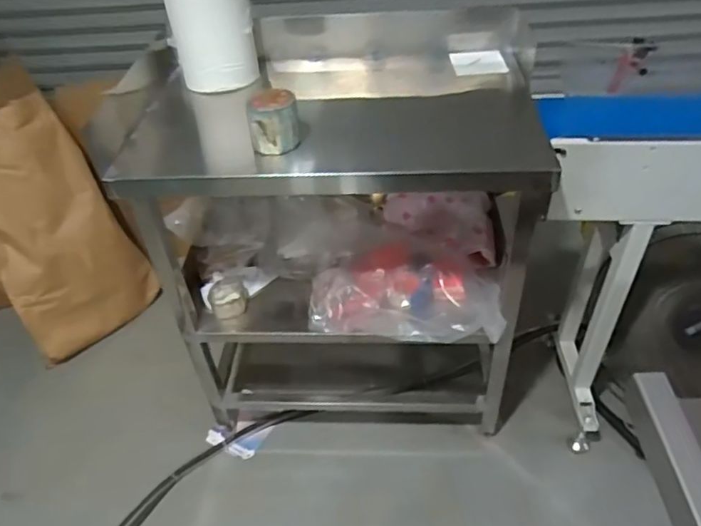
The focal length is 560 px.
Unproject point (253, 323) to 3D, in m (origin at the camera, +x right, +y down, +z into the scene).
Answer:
(-0.235, 0.147, 1.356)

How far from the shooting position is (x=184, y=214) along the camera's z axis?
140.7cm

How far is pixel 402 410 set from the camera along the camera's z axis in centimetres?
152.4

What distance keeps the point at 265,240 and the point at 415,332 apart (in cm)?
46.2

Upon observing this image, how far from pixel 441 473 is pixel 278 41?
114.9 cm

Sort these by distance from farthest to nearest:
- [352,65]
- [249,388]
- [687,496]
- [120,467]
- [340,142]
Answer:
[340,142] → [249,388] → [120,467] → [352,65] → [687,496]

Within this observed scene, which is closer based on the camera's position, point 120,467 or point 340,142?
point 120,467

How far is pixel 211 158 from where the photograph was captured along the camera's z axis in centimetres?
136.9

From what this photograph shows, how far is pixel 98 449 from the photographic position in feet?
5.004

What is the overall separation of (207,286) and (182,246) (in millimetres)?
122

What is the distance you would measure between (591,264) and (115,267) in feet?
4.631

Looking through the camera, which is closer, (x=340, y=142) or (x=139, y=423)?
(x=139, y=423)

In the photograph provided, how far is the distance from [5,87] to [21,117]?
0.494 m

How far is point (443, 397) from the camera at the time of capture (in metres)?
1.591

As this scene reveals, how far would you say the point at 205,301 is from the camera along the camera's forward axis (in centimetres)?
135.1

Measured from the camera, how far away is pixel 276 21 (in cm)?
129.6

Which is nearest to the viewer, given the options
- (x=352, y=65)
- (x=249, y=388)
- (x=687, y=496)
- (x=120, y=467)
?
(x=687, y=496)

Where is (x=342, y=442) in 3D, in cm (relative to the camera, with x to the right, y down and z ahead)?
(-2.2, 47.0, 148.3)

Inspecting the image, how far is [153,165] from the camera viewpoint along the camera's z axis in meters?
1.200

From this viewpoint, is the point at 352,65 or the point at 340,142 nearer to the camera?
the point at 352,65

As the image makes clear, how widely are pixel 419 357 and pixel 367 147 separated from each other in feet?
3.821

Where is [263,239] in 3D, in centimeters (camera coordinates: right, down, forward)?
(-22.3, -6.0, 144.2)

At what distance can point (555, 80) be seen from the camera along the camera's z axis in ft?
3.862
